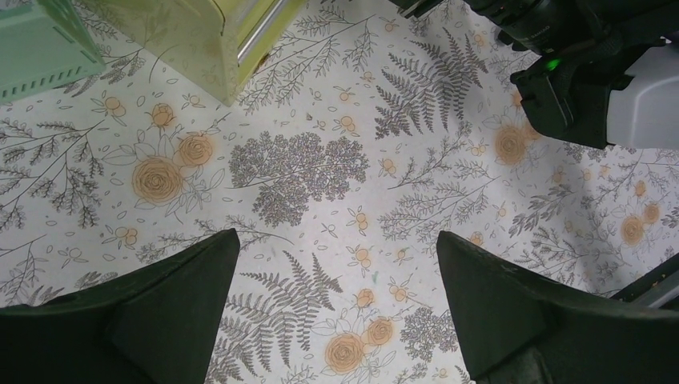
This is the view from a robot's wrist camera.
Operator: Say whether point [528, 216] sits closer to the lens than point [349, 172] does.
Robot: Nope.
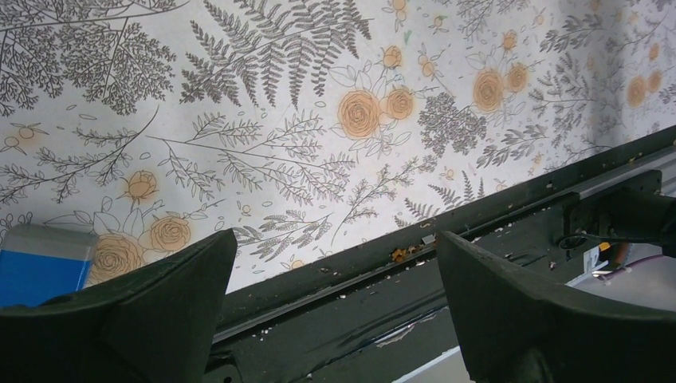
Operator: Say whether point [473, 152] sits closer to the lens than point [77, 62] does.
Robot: Nope.
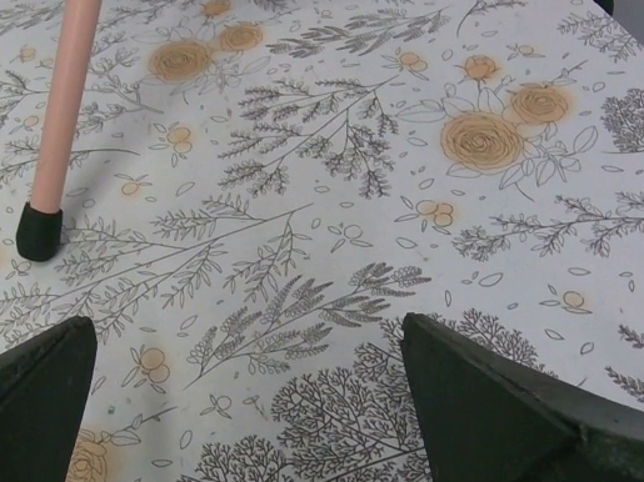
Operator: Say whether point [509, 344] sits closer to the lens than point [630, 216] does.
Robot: Yep.
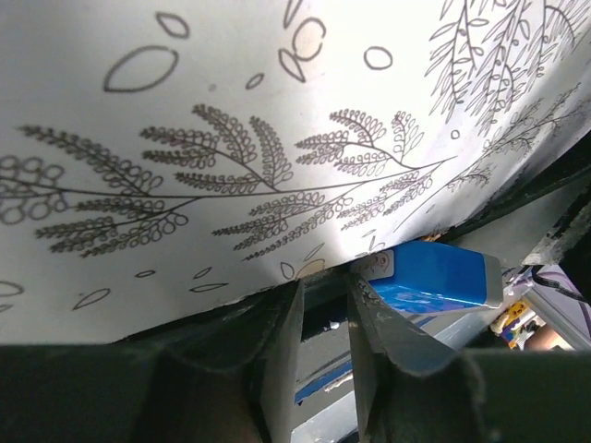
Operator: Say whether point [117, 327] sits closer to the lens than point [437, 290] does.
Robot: Yep.
